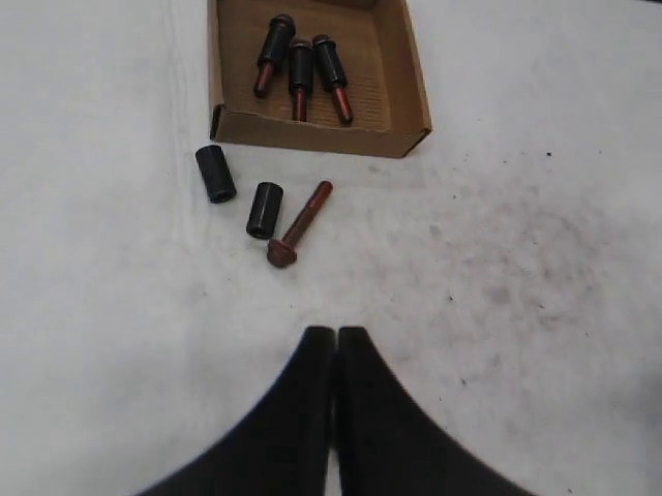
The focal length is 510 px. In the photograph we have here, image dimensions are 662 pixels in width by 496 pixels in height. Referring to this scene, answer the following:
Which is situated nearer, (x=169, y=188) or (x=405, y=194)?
(x=169, y=188)

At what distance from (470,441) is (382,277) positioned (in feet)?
0.378

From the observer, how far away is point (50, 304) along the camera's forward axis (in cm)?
27.3

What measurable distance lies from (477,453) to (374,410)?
0.907 ft

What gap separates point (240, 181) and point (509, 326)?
0.215 metres

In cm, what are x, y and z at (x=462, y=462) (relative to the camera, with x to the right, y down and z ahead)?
(1.7, 3.1, 6.7)

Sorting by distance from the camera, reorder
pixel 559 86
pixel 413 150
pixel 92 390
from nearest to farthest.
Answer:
pixel 92 390
pixel 413 150
pixel 559 86

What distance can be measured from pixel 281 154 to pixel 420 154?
4.50 inches

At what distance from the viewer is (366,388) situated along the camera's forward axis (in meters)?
0.087

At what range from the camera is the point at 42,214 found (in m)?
0.291

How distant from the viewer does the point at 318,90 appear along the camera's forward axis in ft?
1.291

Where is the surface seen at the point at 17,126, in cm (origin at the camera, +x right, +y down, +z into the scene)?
(-18.8, -5.9, 30.7)

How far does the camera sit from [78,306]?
277mm

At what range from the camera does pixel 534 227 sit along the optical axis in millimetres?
412

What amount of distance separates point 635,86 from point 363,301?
413 mm

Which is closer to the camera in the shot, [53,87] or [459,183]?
[53,87]

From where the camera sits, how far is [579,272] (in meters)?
0.409

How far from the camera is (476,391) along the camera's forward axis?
33.6cm

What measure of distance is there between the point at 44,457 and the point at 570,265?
0.373 meters

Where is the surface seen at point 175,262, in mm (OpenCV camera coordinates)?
(-93, 22, 304)

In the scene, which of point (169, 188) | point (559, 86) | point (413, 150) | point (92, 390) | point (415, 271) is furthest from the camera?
point (559, 86)

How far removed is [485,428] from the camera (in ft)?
1.075
